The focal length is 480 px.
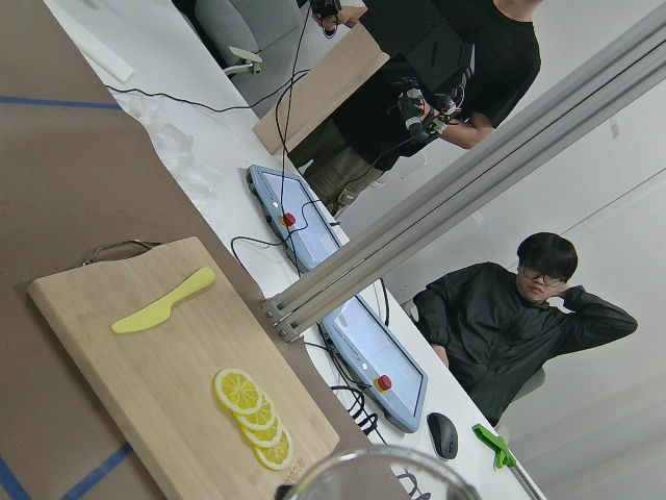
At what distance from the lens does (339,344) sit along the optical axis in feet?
3.101

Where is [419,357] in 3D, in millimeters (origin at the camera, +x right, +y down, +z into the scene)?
(224, 286, 1258)

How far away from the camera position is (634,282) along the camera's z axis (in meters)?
2.270

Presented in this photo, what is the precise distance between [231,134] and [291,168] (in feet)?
0.709

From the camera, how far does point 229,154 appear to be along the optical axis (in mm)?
1127

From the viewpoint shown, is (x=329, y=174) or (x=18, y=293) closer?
(x=18, y=293)

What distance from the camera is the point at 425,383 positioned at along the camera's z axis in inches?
44.03

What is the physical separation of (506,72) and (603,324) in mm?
953

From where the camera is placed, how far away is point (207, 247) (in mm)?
672

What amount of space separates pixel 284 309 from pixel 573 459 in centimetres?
225.3

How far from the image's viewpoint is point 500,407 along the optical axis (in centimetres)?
171.9

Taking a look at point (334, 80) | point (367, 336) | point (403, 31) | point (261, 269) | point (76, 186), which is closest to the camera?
point (76, 186)

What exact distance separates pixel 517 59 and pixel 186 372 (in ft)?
4.499

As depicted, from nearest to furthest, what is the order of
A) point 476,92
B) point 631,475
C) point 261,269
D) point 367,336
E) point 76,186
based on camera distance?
point 76,186 < point 261,269 < point 367,336 < point 476,92 < point 631,475

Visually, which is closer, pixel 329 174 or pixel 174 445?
pixel 174 445

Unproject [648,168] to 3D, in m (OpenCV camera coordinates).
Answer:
(1.407, -0.358, 2.147)

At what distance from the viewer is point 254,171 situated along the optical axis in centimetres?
111.1

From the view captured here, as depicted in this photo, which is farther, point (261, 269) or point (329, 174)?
point (329, 174)

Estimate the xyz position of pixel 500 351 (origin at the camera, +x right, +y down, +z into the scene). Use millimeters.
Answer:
(590, 368, 1715)

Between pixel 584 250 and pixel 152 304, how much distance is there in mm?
2278

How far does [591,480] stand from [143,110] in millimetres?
2425

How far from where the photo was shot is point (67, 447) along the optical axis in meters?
0.385

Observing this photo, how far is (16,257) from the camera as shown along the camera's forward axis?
0.448 m
